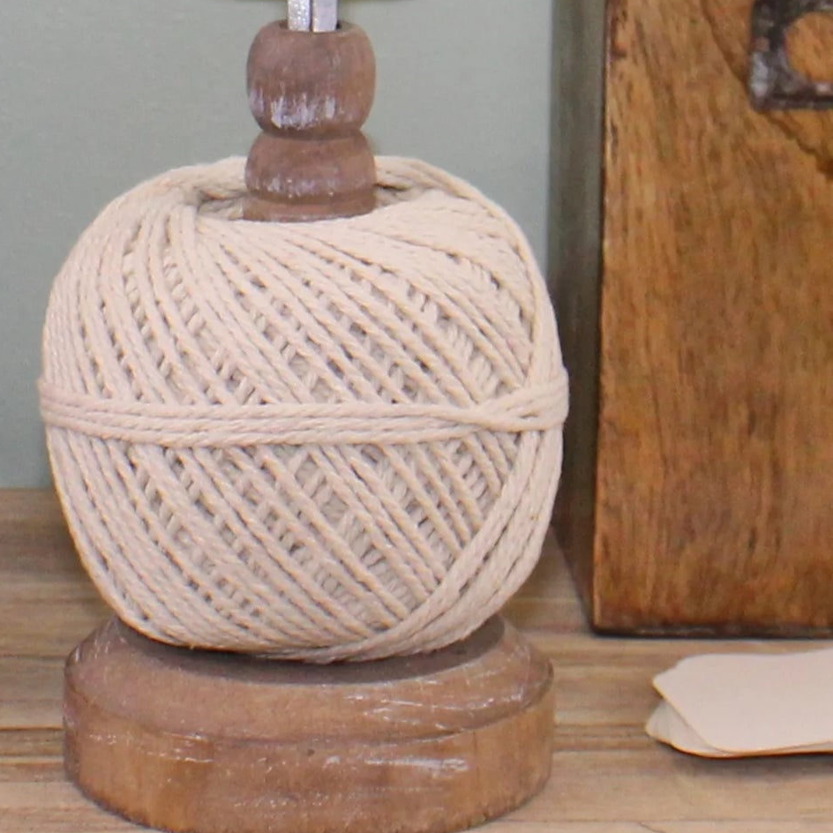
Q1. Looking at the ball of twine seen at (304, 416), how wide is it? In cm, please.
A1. To grasp the ball of twine seen at (304, 416), the gripper must open about 8.8 cm.

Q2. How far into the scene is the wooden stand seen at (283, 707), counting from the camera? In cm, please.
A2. Looking through the camera, the wooden stand seen at (283, 707) is about 50.5 cm away.

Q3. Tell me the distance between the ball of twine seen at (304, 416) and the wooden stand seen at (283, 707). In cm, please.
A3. The direct distance between the ball of twine seen at (304, 416) and the wooden stand seen at (283, 707) works out to 5.1 cm.

